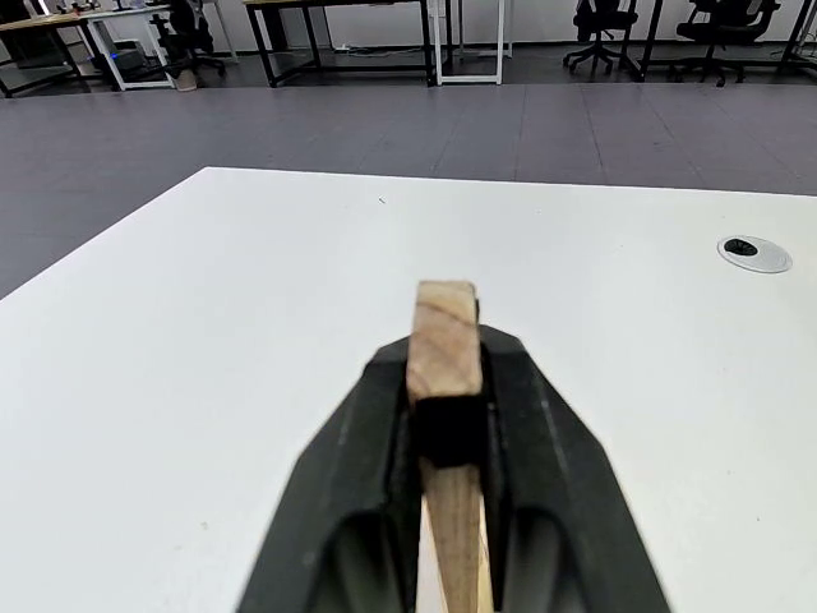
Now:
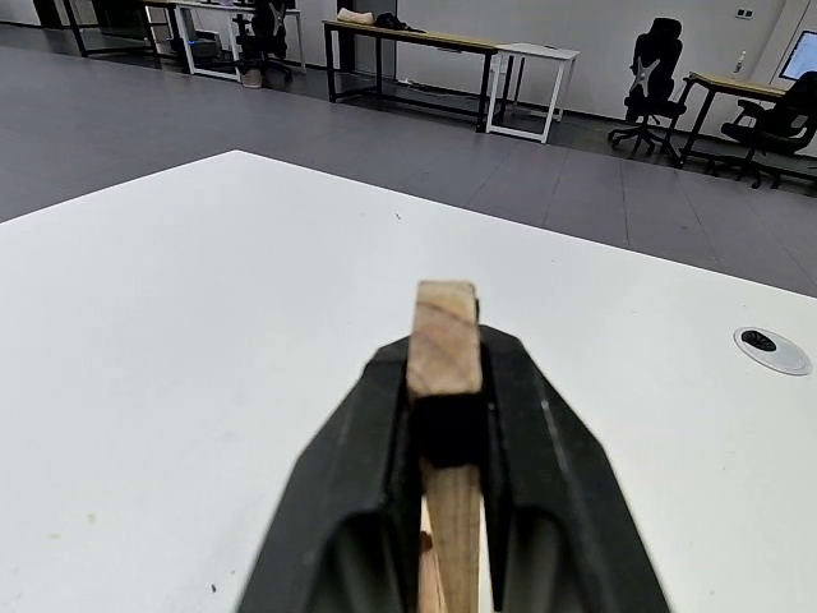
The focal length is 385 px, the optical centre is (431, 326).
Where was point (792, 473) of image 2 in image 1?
[786, 364]
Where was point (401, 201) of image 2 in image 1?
[376, 184]
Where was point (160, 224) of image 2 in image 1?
[154, 260]
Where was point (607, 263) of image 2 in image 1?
[586, 204]
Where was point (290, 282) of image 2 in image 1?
[294, 290]
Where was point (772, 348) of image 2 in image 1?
[754, 251]
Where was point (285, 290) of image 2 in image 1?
[292, 298]
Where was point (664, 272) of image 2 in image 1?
[642, 200]
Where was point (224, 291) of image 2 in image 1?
[236, 312]
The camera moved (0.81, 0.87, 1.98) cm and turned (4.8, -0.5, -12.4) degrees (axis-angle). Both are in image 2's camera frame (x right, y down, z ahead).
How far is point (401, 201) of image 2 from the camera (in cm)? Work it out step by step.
Same point in image 1: (376, 184)
Lens distortion: small
With the camera's turn undone = (376, 184) rotated by (-4.8, 0.5, 12.4) degrees = (408, 212)
Parallax in y = 212 − 201 = 11 px
Pixels from centre = 212 − 326 = -114 px
Depth = (focal length × move down − pixels from centre × move ahead) / parallax = (385 × 0.87 − (-114) × 1.98) / 11 = (334.95 − (-225.72)) / 11 = 560.67 / 11 = 51.0 cm
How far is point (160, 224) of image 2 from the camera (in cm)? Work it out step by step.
Same point in image 1: (154, 260)
Lens distortion: small
With the camera's turn undone = (154, 260) rotated by (-4.8, 0.5, 12.4) degrees = (180, 237)
Parallax in x = 180 − 160 = 20 px
Pixels from centre = 180 − 431 = -251 px
Depth = (focal length × move right − pixels from centre × move ahead) / parallax = (385 × 0.81 − (-251) × 1.98) / 20 = (311.85 − (-496.98)) / 20 = 808.83 / 20 = 40.4 cm
